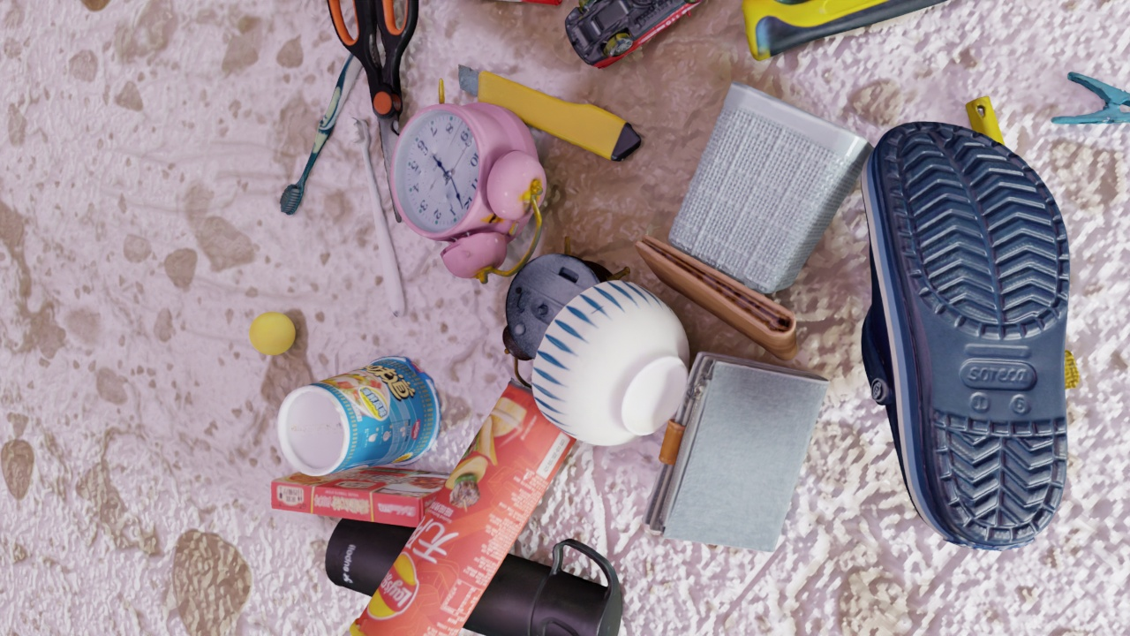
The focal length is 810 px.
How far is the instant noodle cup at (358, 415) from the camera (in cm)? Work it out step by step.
Endpoints: (281, 451), (437, 394)
Actual size ~ 13.7 cm
Size in the image = sqrt((437 - 281)**2 + (451 - 394)**2) = 166 px
Distance = focal length * actual size / size in the image = 810 * 13.7 / 166 = 66.8 cm
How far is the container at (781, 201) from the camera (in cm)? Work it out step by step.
Endpoints: (805, 112), (732, 278)
Actual size ~ 12.0 cm
Size in the image = sqrt((805 - 732)**2 + (278 - 112)**2) = 181 px
Distance = focal length * actual size / size in the image = 810 * 12.0 / 181 = 53.7 cm
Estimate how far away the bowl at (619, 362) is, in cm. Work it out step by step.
Endpoints: (610, 280), (609, 445)
Actual size ~ 11.3 cm
Size in the image = sqrt((610 - 609)**2 + (445 - 280)**2) = 165 px
Distance = focal length * actual size / size in the image = 810 * 11.3 / 165 = 55.5 cm
